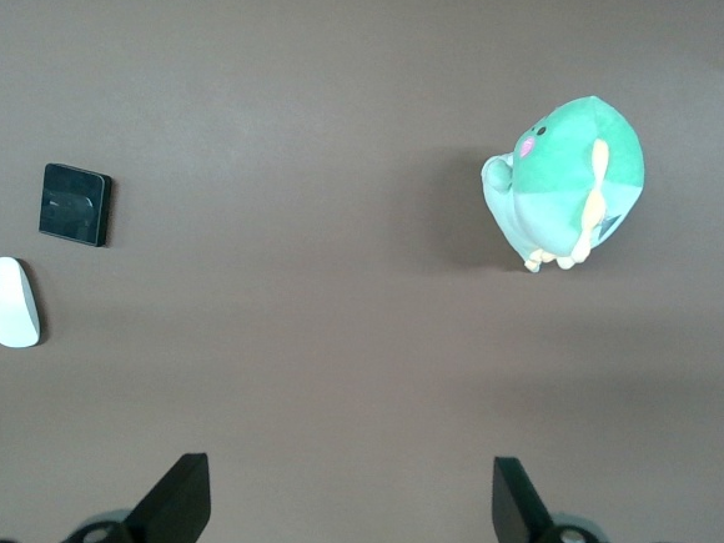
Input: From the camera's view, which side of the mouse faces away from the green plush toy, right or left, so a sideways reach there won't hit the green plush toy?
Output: left
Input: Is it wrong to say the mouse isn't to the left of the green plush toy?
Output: yes
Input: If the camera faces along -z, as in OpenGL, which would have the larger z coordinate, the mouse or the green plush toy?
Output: the green plush toy
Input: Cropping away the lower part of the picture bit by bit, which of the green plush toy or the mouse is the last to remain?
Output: the green plush toy
